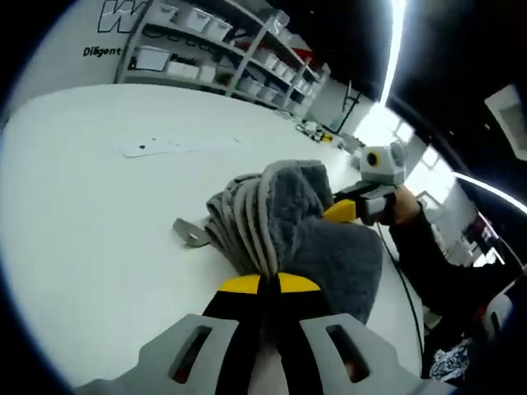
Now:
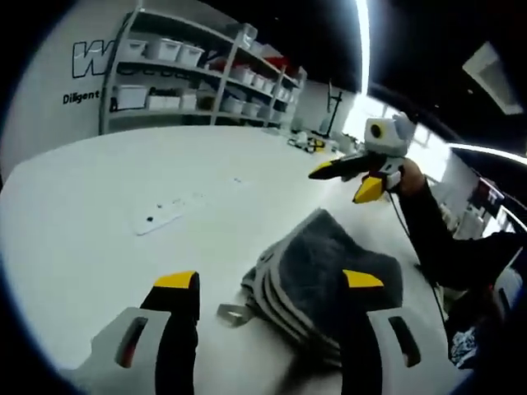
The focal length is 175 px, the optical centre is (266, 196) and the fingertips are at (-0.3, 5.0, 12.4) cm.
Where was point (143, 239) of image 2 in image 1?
[131, 161]
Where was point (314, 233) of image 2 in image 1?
[306, 179]
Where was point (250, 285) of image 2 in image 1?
[215, 205]
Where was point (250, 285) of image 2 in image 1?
[215, 206]
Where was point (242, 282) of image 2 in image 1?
[208, 202]
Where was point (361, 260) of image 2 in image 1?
[342, 226]
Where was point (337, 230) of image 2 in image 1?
[325, 191]
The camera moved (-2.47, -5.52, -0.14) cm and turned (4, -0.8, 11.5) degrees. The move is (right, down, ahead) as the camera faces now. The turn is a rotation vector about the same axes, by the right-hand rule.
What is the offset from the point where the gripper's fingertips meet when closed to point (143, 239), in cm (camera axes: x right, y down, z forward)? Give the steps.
Same point in image 1: (131, 161)
Lens distortion: too large to triangulate
Estimated depth ≈ 18.4 cm
Right of the camera ≈ -16.2 cm
Down from the camera ≈ 5.5 cm
Offset = (right, down, depth) - fingertips = (-16.2, 5.5, 18.4) - (-0.3, 5.0, 12.4) = (-15.9, 0.5, 6.0) cm
Would closing now pinch that exact spot? no
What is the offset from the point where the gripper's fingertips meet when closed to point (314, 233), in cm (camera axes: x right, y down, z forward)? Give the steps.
Same point in image 1: (306, 179)
Lens distortion: small
Without the rotation = (306, 179) rotated by (-4, 0.8, -11.5) degrees = (305, 183)
Parallax in y = 183 - 233 = -50 px
Pixels from centre = 183 - 196 = -13 px
Depth = (focal length · move down - pixels from centre · move ahead) / parallax = (175 · (-5.52) - (-13) · (-0.14)) / (-50) = (-966 - 1.82) / (-50) = -967.82 / (-50) = 19.4 cm
Right of the camera ≈ 5.6 cm
Down from the camera ≈ 4.2 cm
Offset = (right, down, depth) - fingertips = (5.6, 4.2, 19.4) - (-0.3, 5.0, 12.4) = (5.9, -0.8, 7.0) cm
Would closing now pinch that exact spot? no
